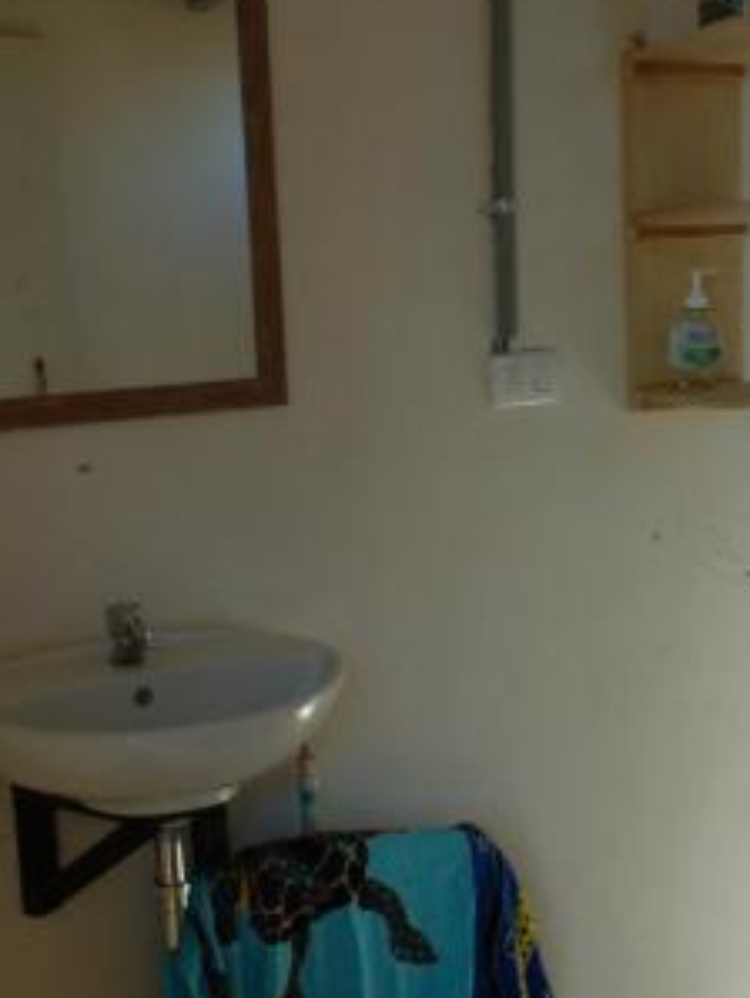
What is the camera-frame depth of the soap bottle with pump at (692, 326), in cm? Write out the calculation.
Opposite edges: (695, 270), (694, 382)
Physical size across the view: about 17.5 cm
Size in pixels = sqrt((695 - 694)^2 + (382 - 270)^2) = 112 px
Focal length: about 1200 px
Depth = focal length * physical size / size in pixels = 1200 * 17.5 / 112 = 187.5 cm
